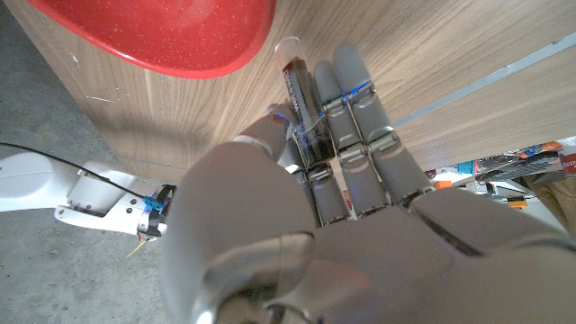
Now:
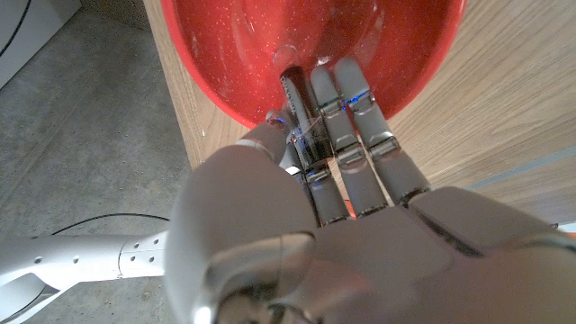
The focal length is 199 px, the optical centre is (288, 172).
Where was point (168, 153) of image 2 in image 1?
[66, 89]
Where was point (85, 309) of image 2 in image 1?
out of view
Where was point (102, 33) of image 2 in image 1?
out of view
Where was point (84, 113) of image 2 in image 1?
out of view
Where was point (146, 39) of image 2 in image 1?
out of view
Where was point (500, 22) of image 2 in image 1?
out of view
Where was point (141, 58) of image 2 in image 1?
out of view
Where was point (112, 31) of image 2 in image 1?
out of view
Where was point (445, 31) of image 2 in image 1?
out of view
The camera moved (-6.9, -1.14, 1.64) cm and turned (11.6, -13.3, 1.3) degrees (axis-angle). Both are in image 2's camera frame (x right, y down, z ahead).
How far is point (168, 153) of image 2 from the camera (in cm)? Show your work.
Same point in image 1: (66, 89)
Lens distortion: small, but non-square pixels can throw off triangulation
Estimated depth: about 89.2 cm
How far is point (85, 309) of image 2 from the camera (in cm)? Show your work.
Same point in image 1: out of view, so can't triangulate
Estimated depth: about 62.7 cm
